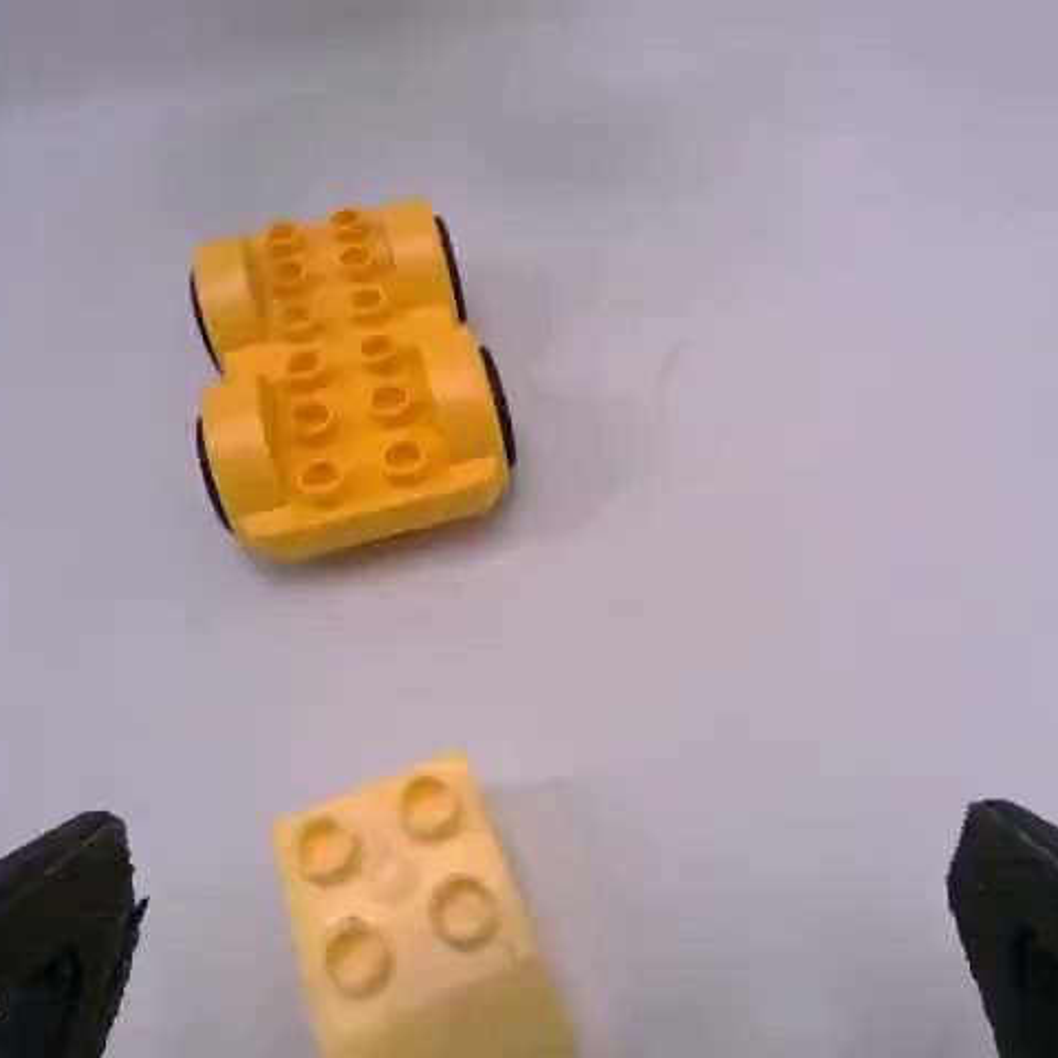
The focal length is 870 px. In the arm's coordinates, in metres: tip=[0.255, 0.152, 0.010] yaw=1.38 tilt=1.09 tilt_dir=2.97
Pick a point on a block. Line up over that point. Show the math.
Block: pixel (411, 913)
Going straight down, the gripper lands at: (563, 953)
Error right in the picture ≈ -0.021 m
Error up in the picture ≈ 0.001 m
Picture right, in the arm's axes = (cos(yaw), sin(yaw)) = (cos(1.38), sin(1.38)) = (0.190, 0.982)
Picture up, in the arm's axes = (-sin(yaw), cos(yaw)) = (-0.982, 0.190)
Move = error right · picture right + error up · picture up = -0.021 · (0.190, 0.982) + 0.001 · (-0.982, 0.190) = (-0.005, -0.020) m
Target = tip + move = (0.255, 0.152) + (-0.005, -0.020) = (0.250, 0.132) m
Distance to move = √((-0.005)² + (-0.020)²) = 0.021 m
Lined up before moving (within 0.02 m)? 0.021 ≥ 0.02, so no
